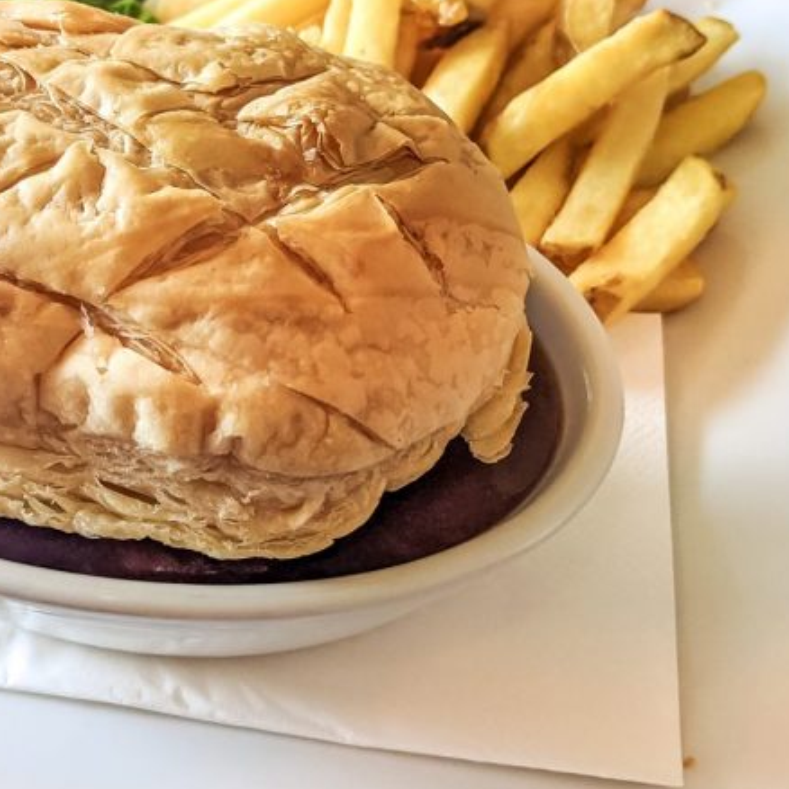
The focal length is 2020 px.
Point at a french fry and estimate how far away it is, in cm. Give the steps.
Pixel: (586, 87)
Edges: (487, 154), (685, 20)
Apparent size = √((685 - 487)² + (154 - 20)²) = 239 px
Real size ≈ 5.5 cm
Distance from the camera = focal length · real size / apparent size = 2020 · 5.5 / 239 = 46.5 cm
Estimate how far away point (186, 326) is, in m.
0.338
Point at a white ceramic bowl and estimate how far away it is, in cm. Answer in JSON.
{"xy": [226, 607], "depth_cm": 35.1}
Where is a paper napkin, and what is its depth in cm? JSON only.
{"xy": [382, 687], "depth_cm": 38.6}
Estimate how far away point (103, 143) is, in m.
0.360
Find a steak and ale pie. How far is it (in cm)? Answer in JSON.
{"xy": [105, 274], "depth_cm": 34.0}
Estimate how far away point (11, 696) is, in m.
0.383
